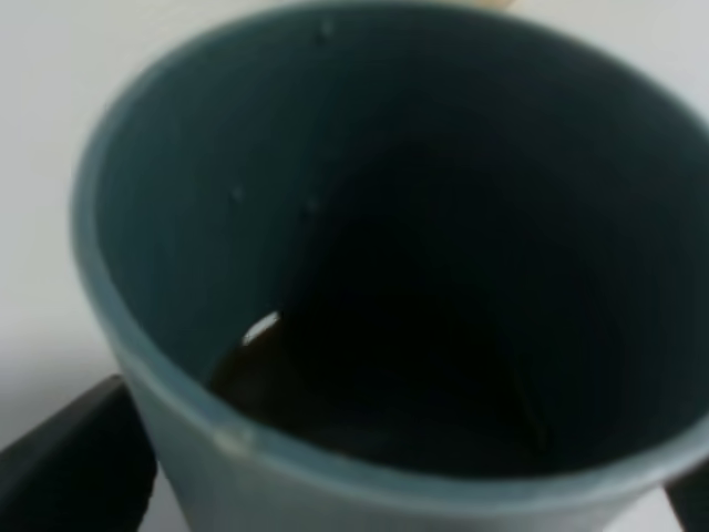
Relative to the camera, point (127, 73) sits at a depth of 9.2 inches.
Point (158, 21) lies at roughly 10.0 inches from the camera.
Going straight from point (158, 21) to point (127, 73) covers 1.3 inches.
